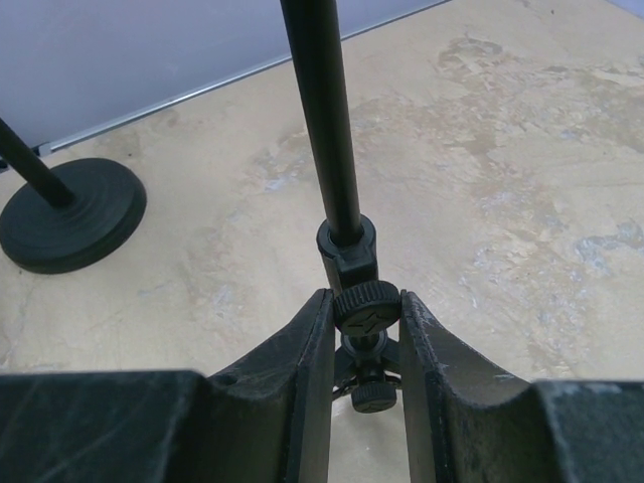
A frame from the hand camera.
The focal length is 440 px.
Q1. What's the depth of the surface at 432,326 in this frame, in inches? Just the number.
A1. 4.1

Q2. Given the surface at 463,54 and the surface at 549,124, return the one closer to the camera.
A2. surface at 549,124

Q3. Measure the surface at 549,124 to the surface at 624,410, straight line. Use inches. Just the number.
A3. 15.8

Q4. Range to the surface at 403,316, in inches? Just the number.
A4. 4.7

